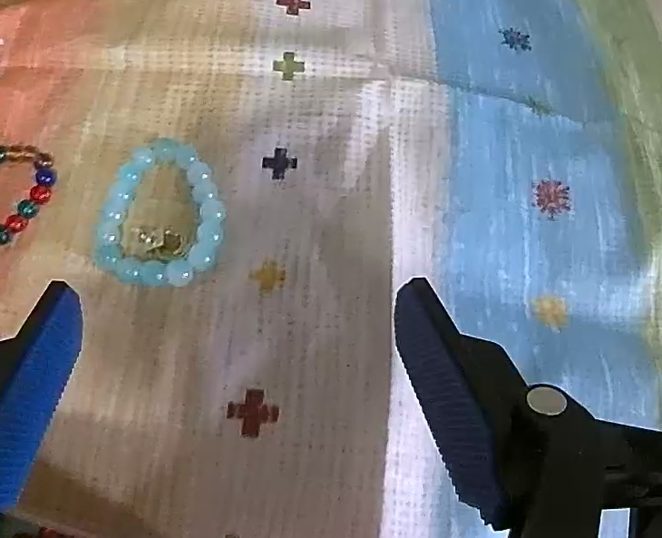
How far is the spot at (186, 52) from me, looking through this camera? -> It's 27.6 centimeters away.
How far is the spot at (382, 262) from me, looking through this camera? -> It's 24.3 centimeters away.
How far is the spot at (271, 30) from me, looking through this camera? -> It's 28.8 centimeters away.
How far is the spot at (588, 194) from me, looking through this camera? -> It's 27.3 centimeters away.
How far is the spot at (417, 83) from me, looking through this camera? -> It's 27.4 centimeters away.
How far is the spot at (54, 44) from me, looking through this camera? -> It's 27.1 centimeters away.
